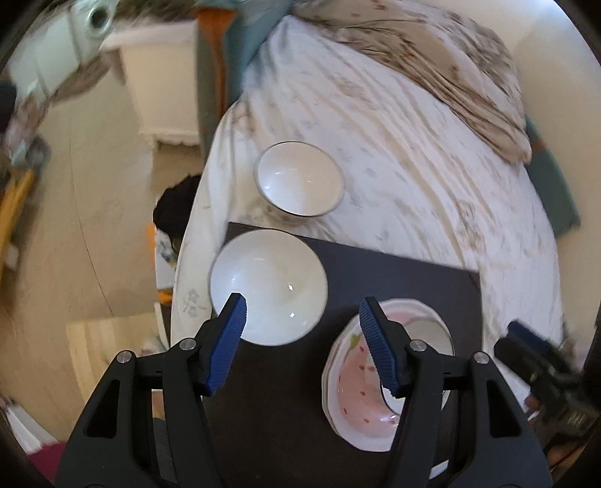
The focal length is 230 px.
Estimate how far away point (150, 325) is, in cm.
46.1
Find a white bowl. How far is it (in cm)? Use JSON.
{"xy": [270, 266], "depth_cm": 25.3}
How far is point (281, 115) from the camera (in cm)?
36.5
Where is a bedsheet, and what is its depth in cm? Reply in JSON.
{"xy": [431, 193], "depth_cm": 41.9}
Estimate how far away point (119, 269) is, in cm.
60.8
